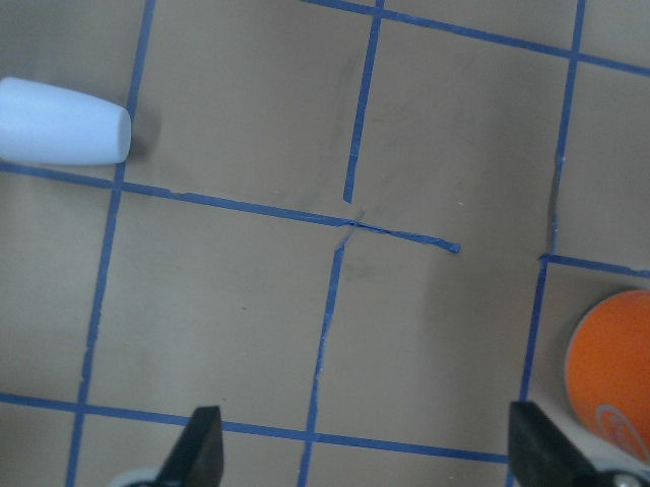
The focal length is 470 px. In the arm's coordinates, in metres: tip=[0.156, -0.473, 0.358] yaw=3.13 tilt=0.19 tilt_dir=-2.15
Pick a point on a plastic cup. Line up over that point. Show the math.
Plastic cup: pixel (51, 124)
Where the gripper would land: (307, 317)
Error right in the picture ≈ -0.234 m
Error up in the picture ≈ 0.190 m
Picture right, in the arm's axes = (cos(yaw), sin(yaw)) = (cos(3.13), sin(3.13)) = (-1.000, 0.012)
Picture up, in the arm's axes = (-sin(yaw), cos(yaw)) = (-0.012, -1.000)
Move = error right × picture right + error up × picture up = -0.234 × (-1.000, 0.012) + 0.190 × (-0.012, -1.000) = (0.232, -0.193) m
Target = tip + move = (0.156, -0.473) + (0.232, -0.193) = (0.388, -0.666) m
Distance to move = √(0.232² + (-0.193)²) = 0.302 m
Lined up before the move (within 0.02 m)? 0.302 ≥ 0.02, so no
